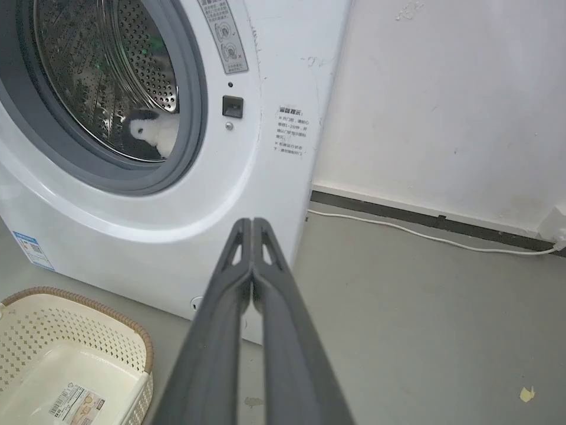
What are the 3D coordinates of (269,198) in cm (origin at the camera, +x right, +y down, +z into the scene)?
(-1.7, -1.8, 35.6)

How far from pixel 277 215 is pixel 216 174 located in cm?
9.7

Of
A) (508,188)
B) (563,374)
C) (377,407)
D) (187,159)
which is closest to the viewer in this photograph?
(187,159)

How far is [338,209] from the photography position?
3.092ft

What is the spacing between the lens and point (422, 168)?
829 mm

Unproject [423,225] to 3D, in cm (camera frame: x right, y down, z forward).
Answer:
(41.3, 4.1, 91.8)

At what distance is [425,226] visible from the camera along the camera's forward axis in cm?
91.7

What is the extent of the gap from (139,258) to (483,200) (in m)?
0.87

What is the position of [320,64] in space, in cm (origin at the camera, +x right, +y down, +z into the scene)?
(3.2, -12.9, 27.0)

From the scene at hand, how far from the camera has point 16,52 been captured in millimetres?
384

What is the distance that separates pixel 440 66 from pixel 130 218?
0.71 metres

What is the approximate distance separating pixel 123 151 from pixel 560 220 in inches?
43.42

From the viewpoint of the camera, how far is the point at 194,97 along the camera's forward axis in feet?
1.06

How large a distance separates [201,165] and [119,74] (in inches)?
8.17

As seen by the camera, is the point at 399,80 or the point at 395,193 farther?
the point at 395,193

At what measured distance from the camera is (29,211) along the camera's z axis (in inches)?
19.71

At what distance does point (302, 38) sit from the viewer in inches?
10.27

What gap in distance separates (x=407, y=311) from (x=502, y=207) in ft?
1.34

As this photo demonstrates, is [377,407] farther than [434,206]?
No

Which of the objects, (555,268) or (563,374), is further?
(555,268)

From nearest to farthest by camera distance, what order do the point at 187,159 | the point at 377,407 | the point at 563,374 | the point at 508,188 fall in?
the point at 187,159 < the point at 377,407 < the point at 563,374 < the point at 508,188

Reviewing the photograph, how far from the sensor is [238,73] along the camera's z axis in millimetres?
304

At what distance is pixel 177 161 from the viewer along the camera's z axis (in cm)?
37.6
